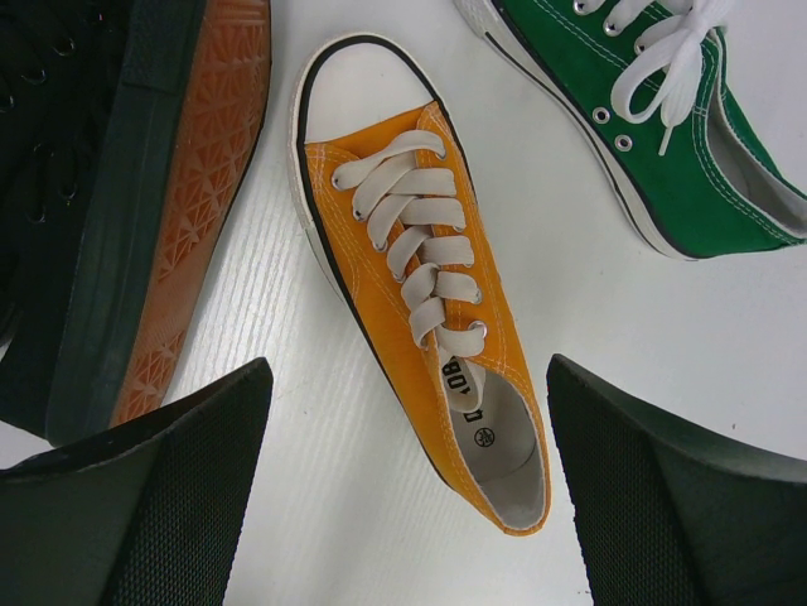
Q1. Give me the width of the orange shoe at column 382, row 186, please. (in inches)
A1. 2.8 inches

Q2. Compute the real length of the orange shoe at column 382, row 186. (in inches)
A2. 9.2 inches

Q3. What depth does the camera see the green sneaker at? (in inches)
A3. 9.3 inches

